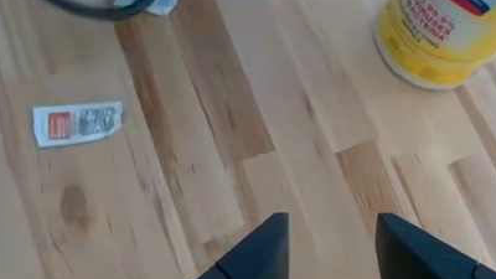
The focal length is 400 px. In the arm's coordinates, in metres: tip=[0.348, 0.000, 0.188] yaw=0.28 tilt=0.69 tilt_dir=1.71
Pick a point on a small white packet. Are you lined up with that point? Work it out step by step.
Small white packet: pixel (73, 123)
Where the gripper would land, going straight down: (281, 269)
Offset right in the image ≈ -0.161 m
Offset up in the image ≈ 0.103 m
Image right, in the arm's axes = (cos(yaw), sin(yaw)) = (cos(0.28), sin(0.28)) = (0.961, 0.276)
Image up, in the arm's axes = (-sin(yaw), cos(yaw)) = (-0.276, 0.961)
Move = offset right × image right + offset up × image up = -0.161 × (0.961, 0.276) + 0.103 × (-0.276, 0.961) = (-0.183, 0.055) m
Target = tip + move = (0.348, 0.000) + (-0.183, 0.055) = (0.165, 0.055) m
Length of the move = √((-0.183)² + 0.055²) = 0.191 m
Lined up (within 0.02 m)? 0.191 ≥ 0.02, so no
